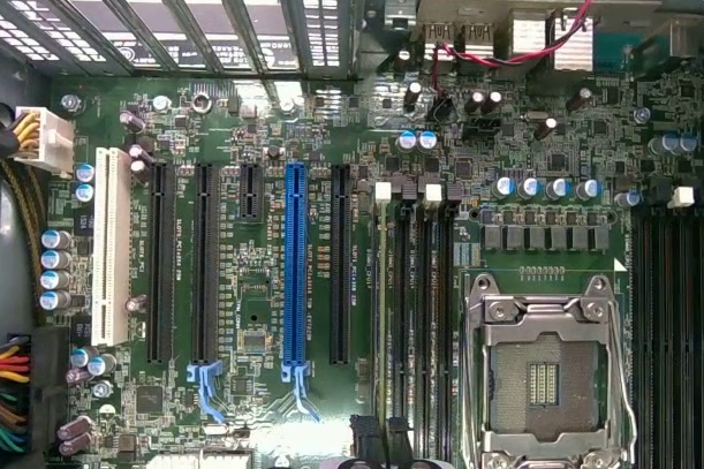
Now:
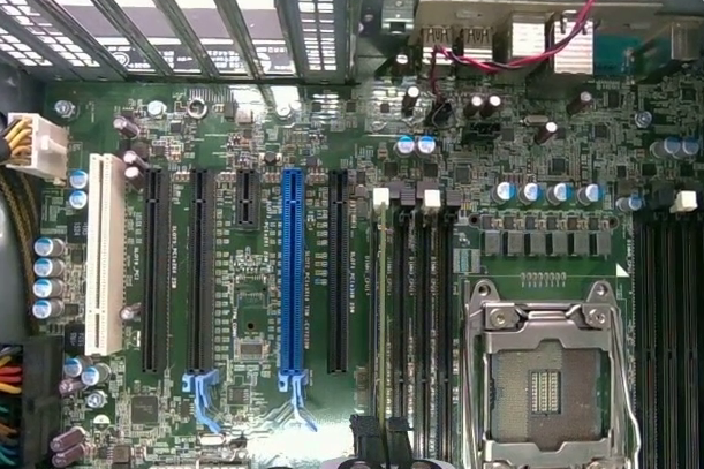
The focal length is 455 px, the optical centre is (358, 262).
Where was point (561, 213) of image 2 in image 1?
[560, 208]
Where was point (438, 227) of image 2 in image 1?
[439, 221]
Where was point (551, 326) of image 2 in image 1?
[549, 319]
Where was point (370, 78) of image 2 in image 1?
[372, 74]
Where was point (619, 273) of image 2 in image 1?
[617, 268]
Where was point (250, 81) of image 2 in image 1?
[254, 76]
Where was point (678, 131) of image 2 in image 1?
[676, 128]
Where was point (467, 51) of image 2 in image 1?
[468, 47]
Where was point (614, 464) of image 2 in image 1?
[611, 455]
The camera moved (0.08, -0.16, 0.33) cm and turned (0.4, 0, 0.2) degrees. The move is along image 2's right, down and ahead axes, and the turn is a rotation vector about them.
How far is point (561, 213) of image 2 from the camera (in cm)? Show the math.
In image 1: (560, 208)
Lens distortion: small
With the camera's turn undone = (560, 208) rotated by (-0.4, 0, -0.2) degrees = (560, 211)
Parallax in y = 211 - 213 = -2 px, too small to triangulate
Depth ~ 21.5 cm
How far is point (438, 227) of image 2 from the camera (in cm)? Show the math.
In image 1: (439, 221)
Lens distortion: small
With the camera's turn undone = (439, 221) rotated by (-0.4, 0, -0.2) degrees = (439, 224)
Parallax in y = 224 - 227 = -3 px, too small to triangulate
Depth ~ 21.0 cm
